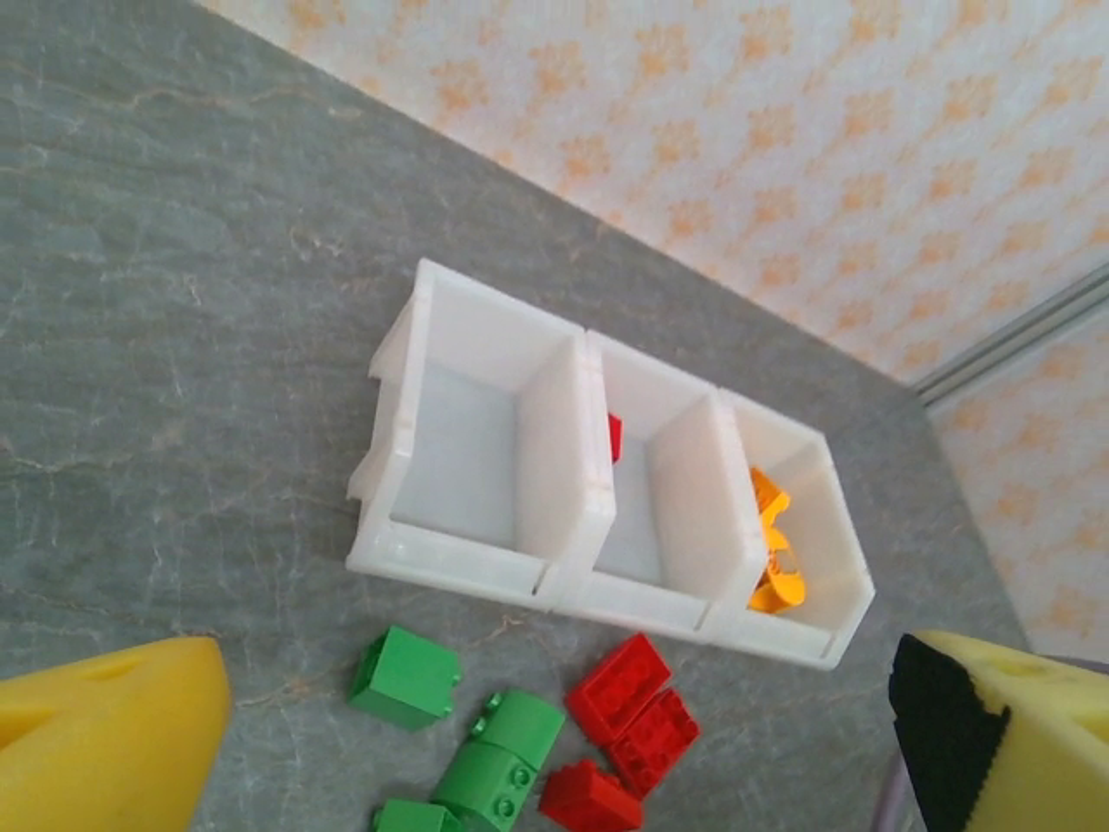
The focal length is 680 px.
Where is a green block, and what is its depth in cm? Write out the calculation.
Location: (406, 676)
Edges: (362, 661), (450, 698)
Size in the image = sqrt((450 - 362)^2 + (698 - 661)^2) = 95 px
Physical size ≈ 4.6 cm
Depth = focal length * physical size / size in the image = 680 * 4.6 / 95 = 32.9 cm
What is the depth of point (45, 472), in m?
0.309
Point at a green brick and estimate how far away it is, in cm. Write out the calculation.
Location: (517, 723)
Edges: (485, 708), (554, 742)
Size in the image = sqrt((554 - 485)^2 + (742 - 708)^2) = 77 px
Physical size ≈ 4.0 cm
Depth = focal length * physical size / size in the image = 680 * 4.0 / 77 = 35.3 cm
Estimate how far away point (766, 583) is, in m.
0.499
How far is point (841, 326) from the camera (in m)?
0.899
